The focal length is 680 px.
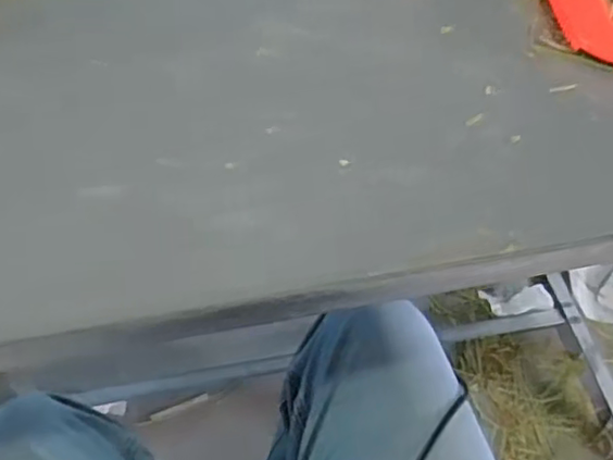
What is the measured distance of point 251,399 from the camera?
111.9 cm

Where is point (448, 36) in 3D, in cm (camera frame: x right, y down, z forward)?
(9.0, -12.4, 42.6)

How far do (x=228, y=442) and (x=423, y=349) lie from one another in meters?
0.512

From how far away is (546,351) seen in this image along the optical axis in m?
1.221

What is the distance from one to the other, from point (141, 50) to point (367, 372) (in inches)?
14.22

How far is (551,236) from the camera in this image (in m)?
0.353

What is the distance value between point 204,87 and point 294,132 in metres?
0.062

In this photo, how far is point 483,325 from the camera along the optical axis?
1234 mm

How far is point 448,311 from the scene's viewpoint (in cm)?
126.3

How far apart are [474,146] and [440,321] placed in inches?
35.79

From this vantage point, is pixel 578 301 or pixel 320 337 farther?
pixel 578 301

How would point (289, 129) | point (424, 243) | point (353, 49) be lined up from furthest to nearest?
point (353, 49) > point (289, 129) > point (424, 243)

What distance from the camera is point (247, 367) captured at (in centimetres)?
115.3

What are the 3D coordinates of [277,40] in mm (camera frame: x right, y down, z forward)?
(-18, -119, 419)

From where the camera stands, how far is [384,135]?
37.7cm

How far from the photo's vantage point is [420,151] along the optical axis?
373 millimetres

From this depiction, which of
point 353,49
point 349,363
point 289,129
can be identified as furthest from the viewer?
point 349,363

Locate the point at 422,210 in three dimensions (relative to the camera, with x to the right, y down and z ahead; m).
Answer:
(0.060, -0.011, 0.354)

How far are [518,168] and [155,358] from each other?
884 millimetres

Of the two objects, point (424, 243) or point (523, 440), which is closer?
point (424, 243)

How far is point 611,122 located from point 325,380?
14.32 inches

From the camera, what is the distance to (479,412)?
1.168 metres
